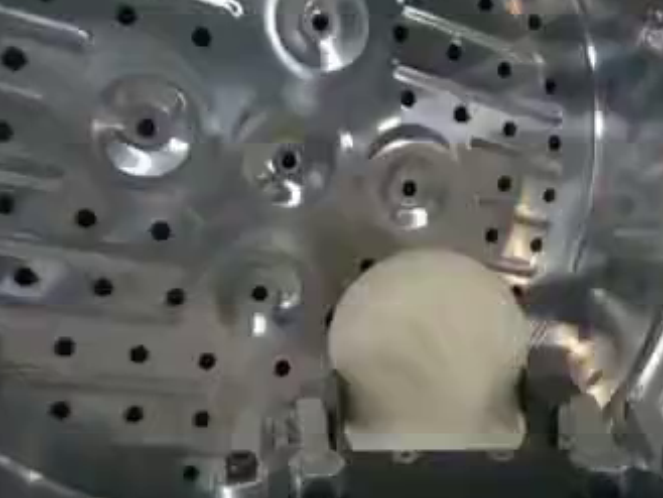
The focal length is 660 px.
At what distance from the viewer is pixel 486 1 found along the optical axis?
258mm

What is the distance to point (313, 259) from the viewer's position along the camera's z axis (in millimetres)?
255

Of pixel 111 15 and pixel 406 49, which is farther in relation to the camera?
pixel 406 49

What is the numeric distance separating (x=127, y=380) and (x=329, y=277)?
8.1 centimetres

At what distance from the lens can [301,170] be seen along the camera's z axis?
24.8cm

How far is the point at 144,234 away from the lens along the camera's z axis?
23.6 centimetres

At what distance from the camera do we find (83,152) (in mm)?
225

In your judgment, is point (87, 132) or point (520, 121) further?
point (520, 121)

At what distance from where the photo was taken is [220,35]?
0.23 metres

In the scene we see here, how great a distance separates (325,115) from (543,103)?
0.318ft

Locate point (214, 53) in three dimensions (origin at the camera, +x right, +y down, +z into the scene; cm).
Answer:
(-4.0, -6.7, 23.1)

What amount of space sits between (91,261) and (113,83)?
6.0cm

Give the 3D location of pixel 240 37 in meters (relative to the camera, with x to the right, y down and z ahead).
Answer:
(-0.031, -0.074, 0.232)

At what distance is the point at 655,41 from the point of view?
23.4cm

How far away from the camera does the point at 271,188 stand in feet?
0.81

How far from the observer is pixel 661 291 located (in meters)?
0.24

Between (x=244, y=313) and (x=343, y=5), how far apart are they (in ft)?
0.39

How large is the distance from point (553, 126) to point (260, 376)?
0.16 metres

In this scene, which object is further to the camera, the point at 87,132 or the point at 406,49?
the point at 406,49

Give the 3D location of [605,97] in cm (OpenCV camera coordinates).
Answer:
(11.9, -6.6, 27.2)

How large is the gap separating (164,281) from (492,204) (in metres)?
0.13
